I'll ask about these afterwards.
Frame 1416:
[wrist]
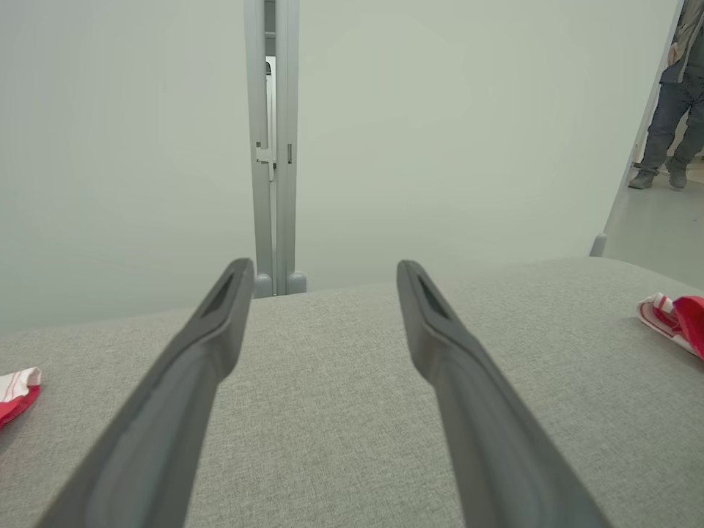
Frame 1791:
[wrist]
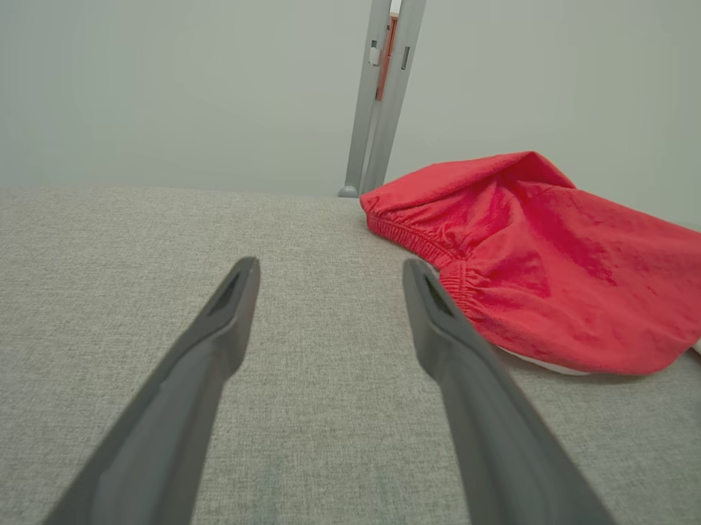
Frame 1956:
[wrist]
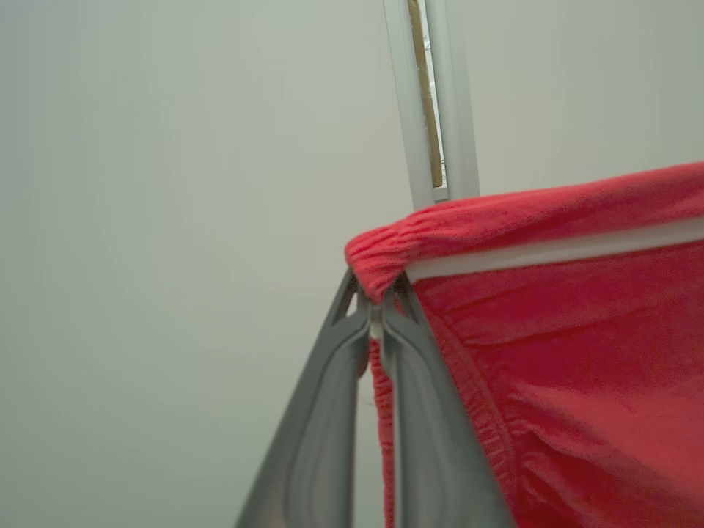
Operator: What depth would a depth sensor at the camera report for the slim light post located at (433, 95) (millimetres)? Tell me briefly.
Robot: 438 mm, roughly.
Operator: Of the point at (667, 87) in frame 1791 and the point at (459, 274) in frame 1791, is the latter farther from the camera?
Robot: no
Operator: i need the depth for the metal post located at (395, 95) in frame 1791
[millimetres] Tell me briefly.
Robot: Estimated at 633 mm.
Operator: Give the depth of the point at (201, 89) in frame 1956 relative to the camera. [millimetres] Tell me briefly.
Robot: Somewhere near 400 mm.
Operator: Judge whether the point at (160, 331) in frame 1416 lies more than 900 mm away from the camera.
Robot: no
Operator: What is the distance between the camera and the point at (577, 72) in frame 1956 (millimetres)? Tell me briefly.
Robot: Roughly 449 mm from the viewpoint.
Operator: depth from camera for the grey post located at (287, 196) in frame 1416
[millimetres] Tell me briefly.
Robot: I'd estimate 674 mm.
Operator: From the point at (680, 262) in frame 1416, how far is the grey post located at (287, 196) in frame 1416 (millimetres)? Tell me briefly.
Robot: 2173 mm
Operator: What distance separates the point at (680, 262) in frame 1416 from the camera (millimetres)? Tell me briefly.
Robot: Looks like 1921 mm.
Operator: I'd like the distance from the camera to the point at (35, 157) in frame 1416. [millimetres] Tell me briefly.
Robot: Close to 489 mm.
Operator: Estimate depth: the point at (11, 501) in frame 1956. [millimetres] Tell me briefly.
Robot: About 433 mm.
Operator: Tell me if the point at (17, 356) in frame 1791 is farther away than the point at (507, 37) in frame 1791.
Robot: no
